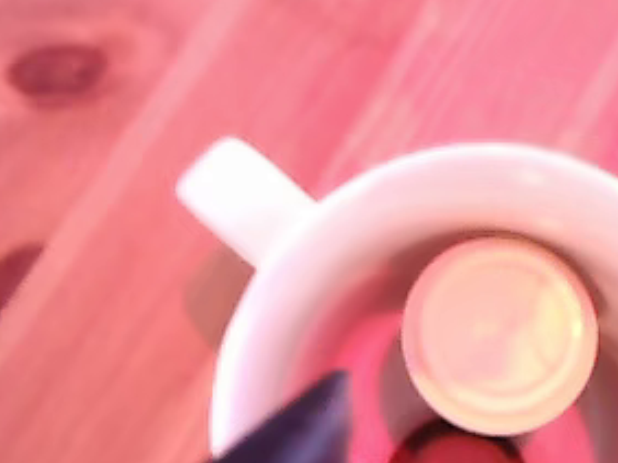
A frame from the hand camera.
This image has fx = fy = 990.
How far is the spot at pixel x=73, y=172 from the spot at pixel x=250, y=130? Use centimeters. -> 4.3 cm.
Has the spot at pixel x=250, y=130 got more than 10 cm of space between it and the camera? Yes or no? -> Yes.
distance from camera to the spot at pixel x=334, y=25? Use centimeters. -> 24.8 cm.
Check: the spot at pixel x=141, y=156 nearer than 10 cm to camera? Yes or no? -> No.
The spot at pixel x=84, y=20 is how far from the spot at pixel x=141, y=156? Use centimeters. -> 3.9 cm.
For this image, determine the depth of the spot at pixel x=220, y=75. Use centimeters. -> 24.9 cm.
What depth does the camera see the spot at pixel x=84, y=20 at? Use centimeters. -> 25.6 cm.
